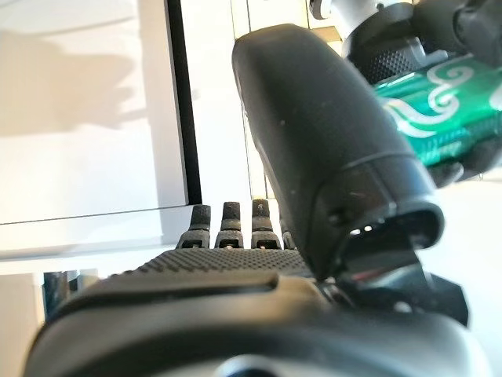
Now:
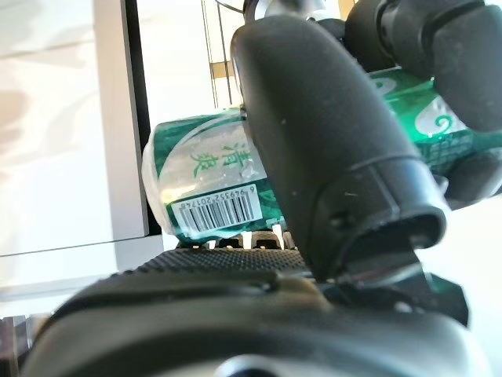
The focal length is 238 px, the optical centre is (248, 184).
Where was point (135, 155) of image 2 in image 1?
[177, 130]
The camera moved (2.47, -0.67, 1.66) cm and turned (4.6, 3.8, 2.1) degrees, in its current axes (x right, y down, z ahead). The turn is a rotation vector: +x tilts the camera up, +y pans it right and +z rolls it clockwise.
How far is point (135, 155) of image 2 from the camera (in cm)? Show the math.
In image 1: (177, 130)
Lens distortion: small
With the camera's turn undone = (177, 130) rotated by (-4.6, -3.8, -2.1) degrees = (159, 152)
Parallax in x = 159 - 135 = 24 px
Pixels from centre = 159 - 248 = -89 px
Depth = (focal length * move right - pixels from centre * move ahead) / parallax = (238 * 2.47 - (-89) * 1.66) / 24 = (587.86 - (-147.74)) / 24 = 735.6 / 24 = 30.7 cm
